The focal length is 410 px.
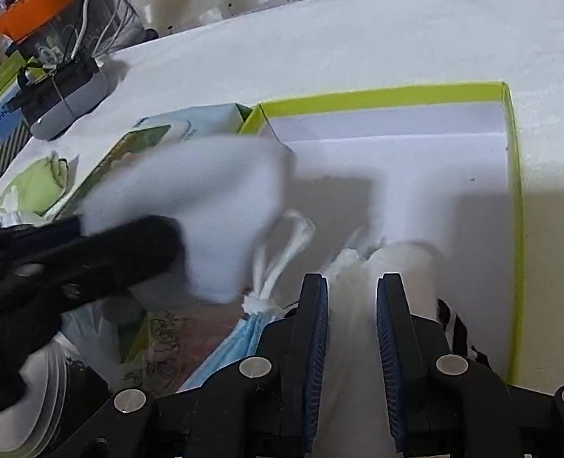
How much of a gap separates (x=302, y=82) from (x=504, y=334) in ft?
0.80

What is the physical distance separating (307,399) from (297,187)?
17.0 cm

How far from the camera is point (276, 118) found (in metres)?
0.25

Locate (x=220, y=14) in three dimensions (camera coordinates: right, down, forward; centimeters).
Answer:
(-11.4, -35.1, 61.4)

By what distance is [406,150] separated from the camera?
218 mm

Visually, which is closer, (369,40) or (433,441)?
(433,441)

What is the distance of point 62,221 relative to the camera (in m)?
0.13

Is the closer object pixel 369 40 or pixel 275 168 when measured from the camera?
pixel 275 168

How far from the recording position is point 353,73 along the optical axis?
0.948ft

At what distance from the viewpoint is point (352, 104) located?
0.22m

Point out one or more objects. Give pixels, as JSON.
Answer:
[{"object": "blue face mask", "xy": [231, 345]}]

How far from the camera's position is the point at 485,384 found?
0.07m

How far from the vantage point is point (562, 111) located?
18.6 centimetres

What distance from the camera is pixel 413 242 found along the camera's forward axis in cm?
18.4

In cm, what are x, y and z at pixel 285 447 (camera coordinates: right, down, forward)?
(-0.1, 4.2, 7.1)

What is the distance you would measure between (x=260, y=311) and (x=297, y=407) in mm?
62

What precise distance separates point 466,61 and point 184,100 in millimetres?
261

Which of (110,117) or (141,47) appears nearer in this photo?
(110,117)
